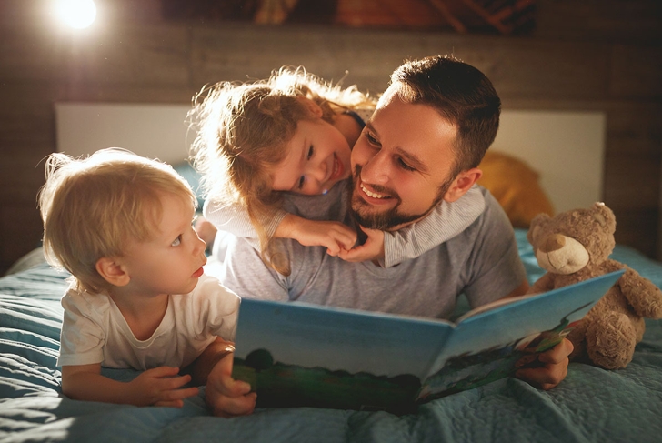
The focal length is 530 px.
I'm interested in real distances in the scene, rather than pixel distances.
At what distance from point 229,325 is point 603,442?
647mm

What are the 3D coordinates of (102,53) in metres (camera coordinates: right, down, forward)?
(-1.07, -0.79, 2.50)

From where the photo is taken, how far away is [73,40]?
7.91ft

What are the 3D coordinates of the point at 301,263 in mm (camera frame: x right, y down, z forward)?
(-66, 93, 1190)

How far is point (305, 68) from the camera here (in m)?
2.55

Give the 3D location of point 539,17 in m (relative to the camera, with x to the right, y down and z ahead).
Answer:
(1.06, -1.03, 2.70)

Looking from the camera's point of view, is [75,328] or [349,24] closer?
[75,328]

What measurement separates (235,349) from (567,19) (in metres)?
2.69

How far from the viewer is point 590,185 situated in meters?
2.80

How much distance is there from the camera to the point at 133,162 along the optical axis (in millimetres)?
919

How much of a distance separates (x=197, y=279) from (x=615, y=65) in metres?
2.63

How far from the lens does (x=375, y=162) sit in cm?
106

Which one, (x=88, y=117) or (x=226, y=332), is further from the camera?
(x=88, y=117)

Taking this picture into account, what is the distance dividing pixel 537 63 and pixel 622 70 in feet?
1.55

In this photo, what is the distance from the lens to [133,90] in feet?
8.20

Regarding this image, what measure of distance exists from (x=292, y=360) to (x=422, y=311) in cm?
54

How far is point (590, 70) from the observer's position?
108 inches

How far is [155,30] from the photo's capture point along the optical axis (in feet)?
8.11

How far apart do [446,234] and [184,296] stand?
1.79ft

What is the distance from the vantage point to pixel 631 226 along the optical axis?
2.92m

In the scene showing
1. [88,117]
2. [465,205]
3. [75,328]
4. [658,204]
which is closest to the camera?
[75,328]

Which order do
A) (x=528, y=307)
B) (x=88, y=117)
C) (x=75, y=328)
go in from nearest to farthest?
(x=528, y=307) < (x=75, y=328) < (x=88, y=117)

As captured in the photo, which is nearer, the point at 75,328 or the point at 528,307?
the point at 528,307
